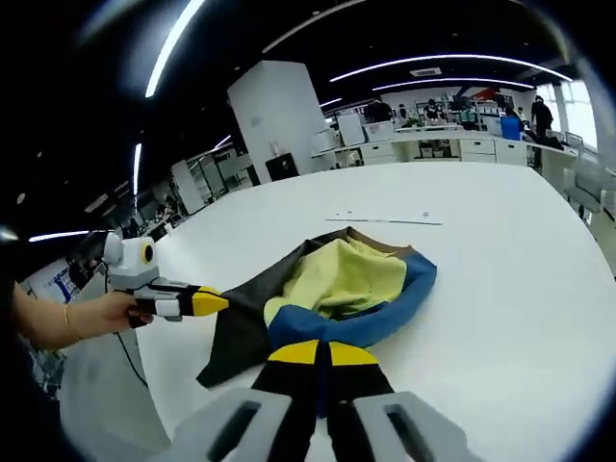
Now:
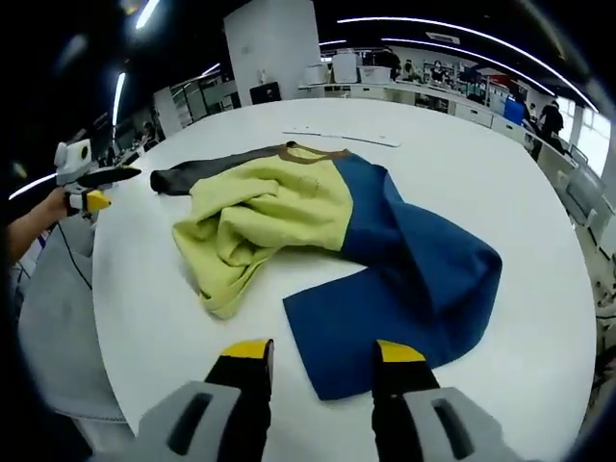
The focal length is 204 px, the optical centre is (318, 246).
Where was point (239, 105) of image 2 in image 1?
[257, 180]
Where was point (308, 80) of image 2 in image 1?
[319, 147]
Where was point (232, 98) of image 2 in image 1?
[248, 172]
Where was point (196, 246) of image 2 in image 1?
hidden
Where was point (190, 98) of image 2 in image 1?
[206, 171]
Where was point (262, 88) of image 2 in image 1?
[277, 160]
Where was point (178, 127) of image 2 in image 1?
[199, 201]
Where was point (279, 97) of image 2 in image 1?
[296, 169]
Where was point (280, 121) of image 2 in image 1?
[316, 204]
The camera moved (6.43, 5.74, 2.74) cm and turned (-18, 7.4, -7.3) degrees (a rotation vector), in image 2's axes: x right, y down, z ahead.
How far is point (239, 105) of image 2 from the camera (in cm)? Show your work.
In image 1: (257, 180)
Lens distortion: too large to triangulate
Depth by eye ~ 261.1 cm
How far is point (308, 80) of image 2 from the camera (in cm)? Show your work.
In image 1: (319, 147)
Lens distortion: too large to triangulate
Depth by eye ~ 196.8 cm
